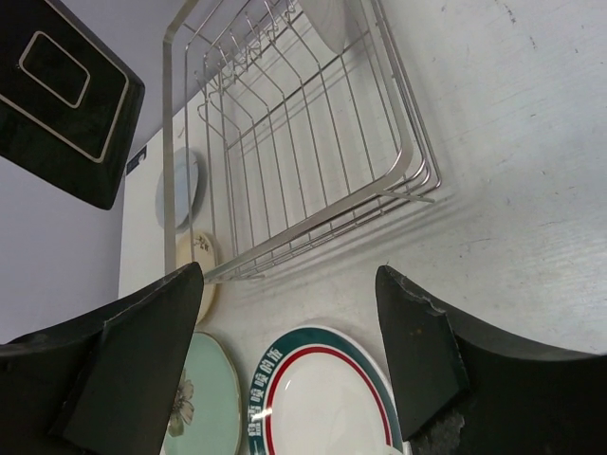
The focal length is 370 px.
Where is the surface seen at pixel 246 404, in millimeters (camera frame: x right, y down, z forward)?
(-70, 206, 445)

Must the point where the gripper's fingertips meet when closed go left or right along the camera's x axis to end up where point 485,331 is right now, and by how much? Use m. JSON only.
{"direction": "right", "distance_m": 0.048}

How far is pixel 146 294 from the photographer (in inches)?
4.19

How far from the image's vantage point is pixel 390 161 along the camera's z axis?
14.49 inches

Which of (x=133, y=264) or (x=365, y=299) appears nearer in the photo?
(x=365, y=299)

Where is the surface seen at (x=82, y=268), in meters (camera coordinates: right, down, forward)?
(-0.487, 0.079, 0.813)

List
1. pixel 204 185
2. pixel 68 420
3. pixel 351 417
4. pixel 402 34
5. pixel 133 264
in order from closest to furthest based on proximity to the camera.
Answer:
1. pixel 68 420
2. pixel 351 417
3. pixel 402 34
4. pixel 204 185
5. pixel 133 264

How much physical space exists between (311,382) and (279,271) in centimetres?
13.5

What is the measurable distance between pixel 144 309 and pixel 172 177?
39.9 centimetres

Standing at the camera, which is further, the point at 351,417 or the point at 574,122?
the point at 351,417

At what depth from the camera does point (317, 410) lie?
37.3 cm

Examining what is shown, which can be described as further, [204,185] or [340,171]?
[204,185]

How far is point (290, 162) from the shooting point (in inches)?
18.57

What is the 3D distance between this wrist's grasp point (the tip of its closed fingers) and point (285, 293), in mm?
297

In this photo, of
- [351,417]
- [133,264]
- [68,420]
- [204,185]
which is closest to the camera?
[68,420]

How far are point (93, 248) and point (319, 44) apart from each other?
0.681 metres

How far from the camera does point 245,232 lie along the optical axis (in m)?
0.515

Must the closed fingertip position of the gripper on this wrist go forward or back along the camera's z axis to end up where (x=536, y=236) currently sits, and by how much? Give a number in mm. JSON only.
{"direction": "forward", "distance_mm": 118}

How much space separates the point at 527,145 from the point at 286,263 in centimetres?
27.4

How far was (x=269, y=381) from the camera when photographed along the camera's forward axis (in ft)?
1.356

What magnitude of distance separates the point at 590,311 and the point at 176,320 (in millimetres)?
258

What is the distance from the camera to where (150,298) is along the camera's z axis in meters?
0.104

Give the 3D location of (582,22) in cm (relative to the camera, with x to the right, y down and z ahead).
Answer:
(20.4, -15.4, 27.0)

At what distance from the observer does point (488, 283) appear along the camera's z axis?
285 millimetres

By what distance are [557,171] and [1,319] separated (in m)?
0.885

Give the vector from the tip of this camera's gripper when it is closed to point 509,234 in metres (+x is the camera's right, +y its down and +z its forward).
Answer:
(0.163, -0.015, 0.131)

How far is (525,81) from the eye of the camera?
11.43 inches
